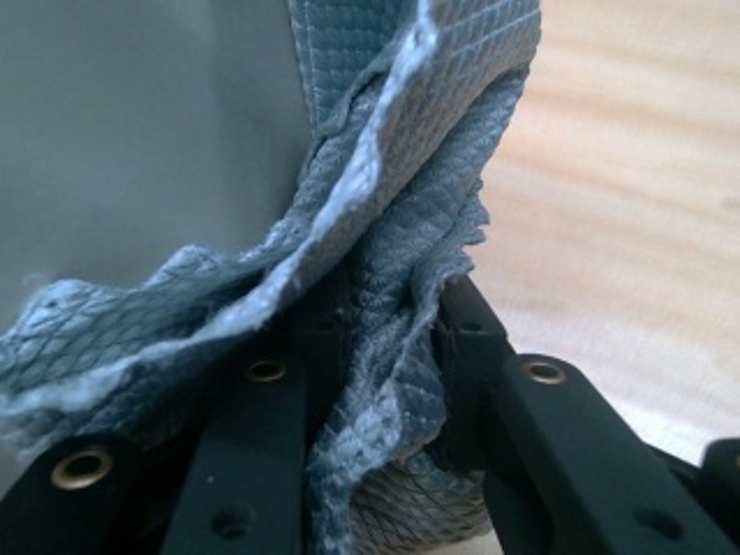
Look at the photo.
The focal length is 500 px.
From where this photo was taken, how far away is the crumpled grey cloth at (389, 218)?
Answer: 0.097 m
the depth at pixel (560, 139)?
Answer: 0.205 m
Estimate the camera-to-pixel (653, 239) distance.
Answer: 0.177 m
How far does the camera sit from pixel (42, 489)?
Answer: 0.053 m
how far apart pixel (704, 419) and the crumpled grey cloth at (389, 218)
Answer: 0.113 m
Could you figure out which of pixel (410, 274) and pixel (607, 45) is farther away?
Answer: pixel (607, 45)
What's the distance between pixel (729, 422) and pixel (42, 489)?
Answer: 0.164 m
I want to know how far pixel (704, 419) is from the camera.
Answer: 0.145 m
